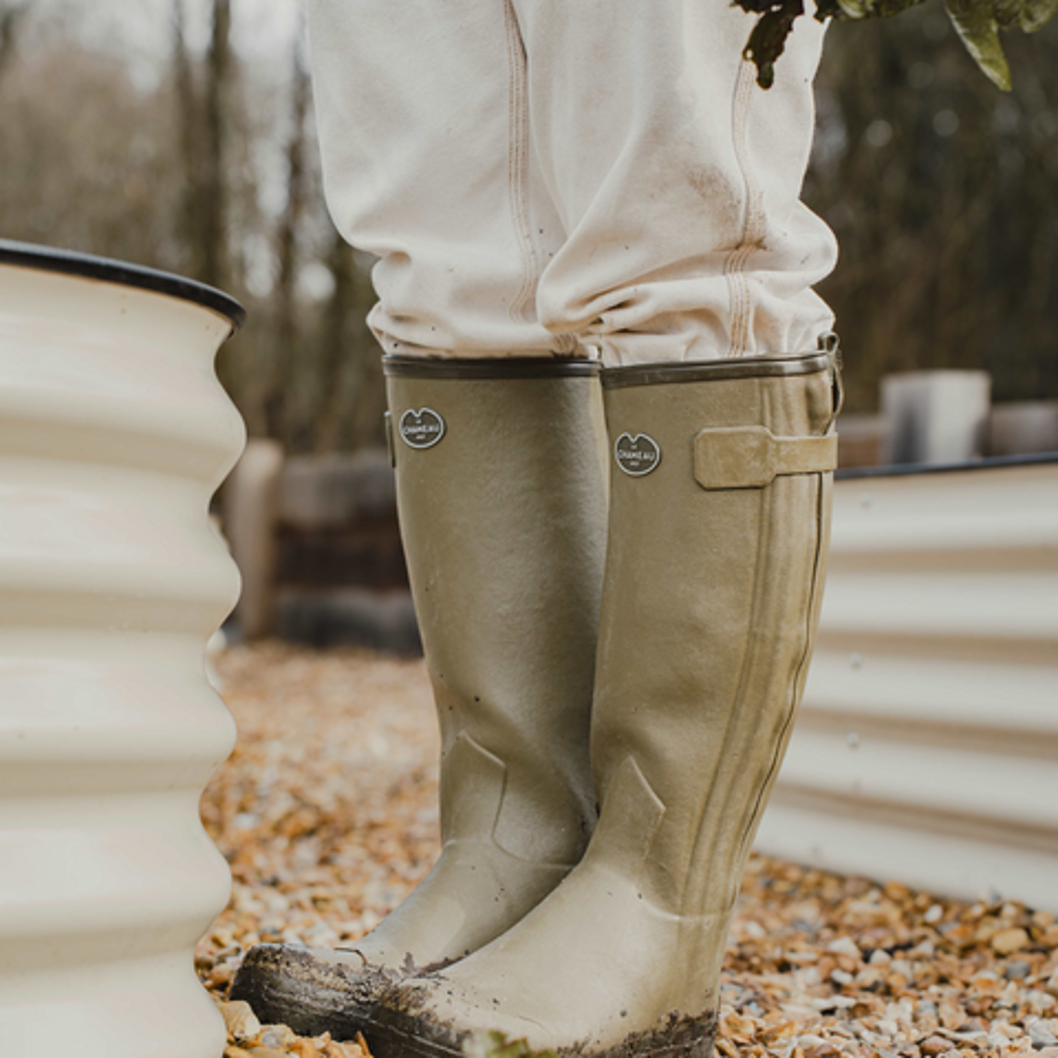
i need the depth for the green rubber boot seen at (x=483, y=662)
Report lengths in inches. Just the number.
45.8
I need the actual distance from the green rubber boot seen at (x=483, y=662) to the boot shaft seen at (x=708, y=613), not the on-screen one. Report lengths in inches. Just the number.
7.3
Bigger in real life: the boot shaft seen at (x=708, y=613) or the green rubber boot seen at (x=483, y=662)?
green rubber boot
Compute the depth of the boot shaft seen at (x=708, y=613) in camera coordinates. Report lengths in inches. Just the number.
40.9
